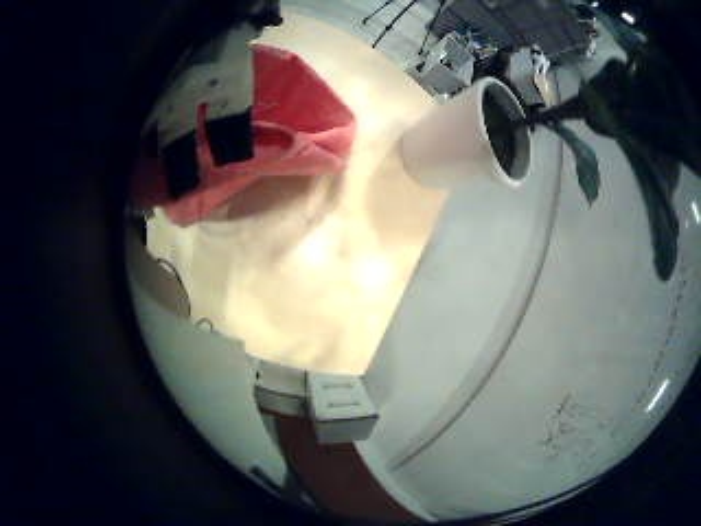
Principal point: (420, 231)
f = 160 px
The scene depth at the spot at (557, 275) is 50 centimetres.
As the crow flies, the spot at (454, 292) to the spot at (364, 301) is 60 centimetres.
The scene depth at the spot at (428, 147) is 26 centimetres.
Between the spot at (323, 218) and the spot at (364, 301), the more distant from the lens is the spot at (364, 301).
